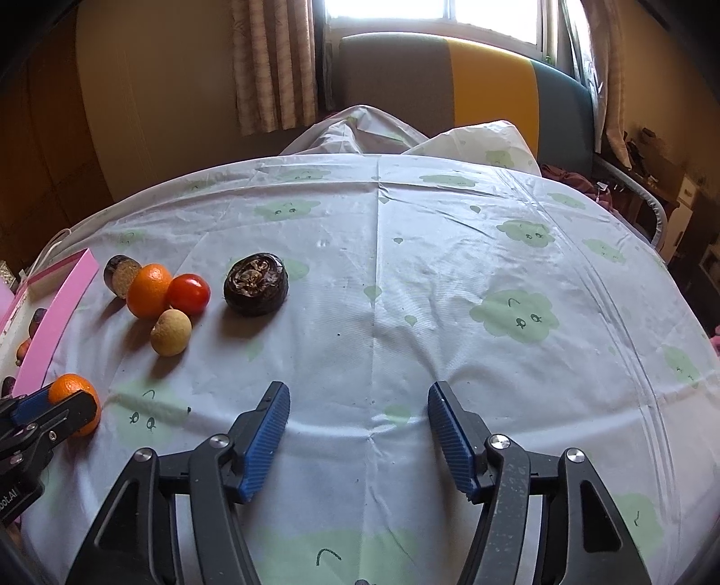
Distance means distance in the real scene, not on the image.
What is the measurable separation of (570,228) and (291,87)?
962 mm

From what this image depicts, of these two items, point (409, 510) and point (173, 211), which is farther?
point (173, 211)

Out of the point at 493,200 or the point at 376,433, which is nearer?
the point at 376,433

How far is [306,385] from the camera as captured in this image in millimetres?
127

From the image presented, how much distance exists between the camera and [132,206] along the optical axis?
0.311 m

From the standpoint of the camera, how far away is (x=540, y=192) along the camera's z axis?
290 millimetres

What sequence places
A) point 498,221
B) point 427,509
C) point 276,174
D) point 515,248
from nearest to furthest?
point 427,509, point 515,248, point 498,221, point 276,174

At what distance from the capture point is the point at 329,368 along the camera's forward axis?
0.133m

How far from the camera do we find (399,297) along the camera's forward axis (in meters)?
0.166

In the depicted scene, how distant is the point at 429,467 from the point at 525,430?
0.051 metres

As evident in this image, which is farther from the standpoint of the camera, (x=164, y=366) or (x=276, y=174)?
(x=276, y=174)

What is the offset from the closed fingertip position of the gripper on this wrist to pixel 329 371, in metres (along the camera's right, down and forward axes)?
(-0.015, -0.009, 0.003)

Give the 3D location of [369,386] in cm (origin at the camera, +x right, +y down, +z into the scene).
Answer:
(0.5, 3.4, 12.6)

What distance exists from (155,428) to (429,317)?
0.164 m

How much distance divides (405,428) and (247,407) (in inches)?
2.88

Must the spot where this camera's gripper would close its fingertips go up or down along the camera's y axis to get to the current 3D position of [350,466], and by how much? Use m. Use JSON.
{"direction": "down", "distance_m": 0.025}

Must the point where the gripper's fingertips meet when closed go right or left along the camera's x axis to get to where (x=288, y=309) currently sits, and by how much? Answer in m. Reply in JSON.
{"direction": "left", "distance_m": 0.043}

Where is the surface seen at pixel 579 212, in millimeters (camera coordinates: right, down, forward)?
(298, -137, 263)

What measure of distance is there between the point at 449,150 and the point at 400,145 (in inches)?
7.61

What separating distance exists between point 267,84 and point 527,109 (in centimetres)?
96.4

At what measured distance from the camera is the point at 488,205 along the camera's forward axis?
0.251 metres

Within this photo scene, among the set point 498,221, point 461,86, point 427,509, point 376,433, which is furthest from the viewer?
point 461,86

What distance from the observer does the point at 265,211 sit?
25.3 centimetres

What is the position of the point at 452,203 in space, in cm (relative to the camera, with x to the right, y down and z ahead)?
(9.5, -11.2, 25.2)

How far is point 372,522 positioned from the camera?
0.273 feet

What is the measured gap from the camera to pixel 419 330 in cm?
14.8

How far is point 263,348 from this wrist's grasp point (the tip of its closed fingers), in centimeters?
5.7
